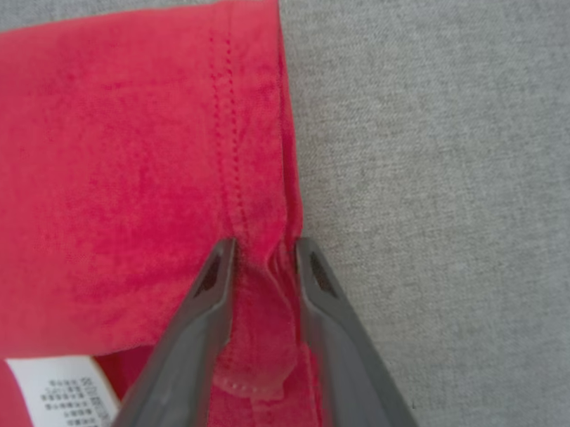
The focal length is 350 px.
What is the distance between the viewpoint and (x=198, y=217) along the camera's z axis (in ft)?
0.302

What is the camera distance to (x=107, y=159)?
0.303ft

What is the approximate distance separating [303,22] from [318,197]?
0.055 meters

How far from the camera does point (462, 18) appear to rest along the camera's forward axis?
10.7 centimetres

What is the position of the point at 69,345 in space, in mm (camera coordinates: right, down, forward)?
(-57, 35, 89)

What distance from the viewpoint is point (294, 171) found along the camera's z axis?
0.094 meters

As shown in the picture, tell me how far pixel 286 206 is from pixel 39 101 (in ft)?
0.247

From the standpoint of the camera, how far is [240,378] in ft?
0.307

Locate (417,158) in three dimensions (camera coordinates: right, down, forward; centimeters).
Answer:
(3.9, -1.6, 10.2)

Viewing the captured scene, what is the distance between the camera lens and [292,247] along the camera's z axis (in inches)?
3.61

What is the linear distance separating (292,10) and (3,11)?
98 millimetres

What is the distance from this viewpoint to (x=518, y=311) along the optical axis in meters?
0.099

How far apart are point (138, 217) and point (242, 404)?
0.059 metres

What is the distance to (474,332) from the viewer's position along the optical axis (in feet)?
0.324

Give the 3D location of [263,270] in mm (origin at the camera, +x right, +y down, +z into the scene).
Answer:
(-6, 15, 91)

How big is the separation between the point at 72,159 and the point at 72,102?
0.016 m

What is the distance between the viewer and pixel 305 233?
0.100 meters
